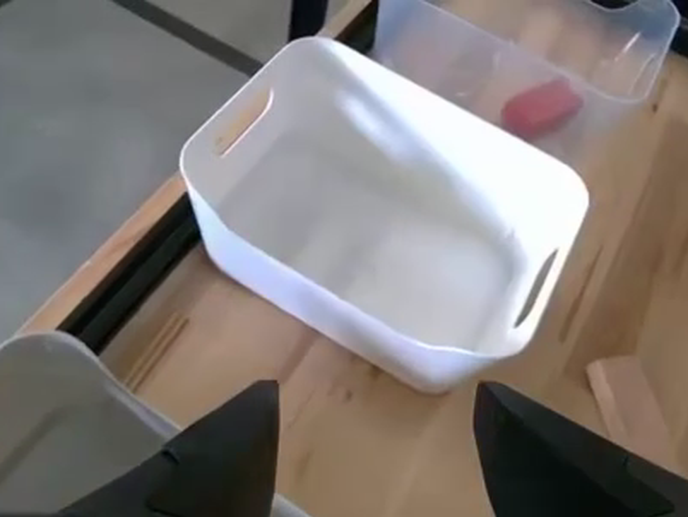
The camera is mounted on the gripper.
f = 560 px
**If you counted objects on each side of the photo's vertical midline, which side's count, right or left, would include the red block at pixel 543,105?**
right

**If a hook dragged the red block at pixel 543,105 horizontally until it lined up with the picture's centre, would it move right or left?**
left

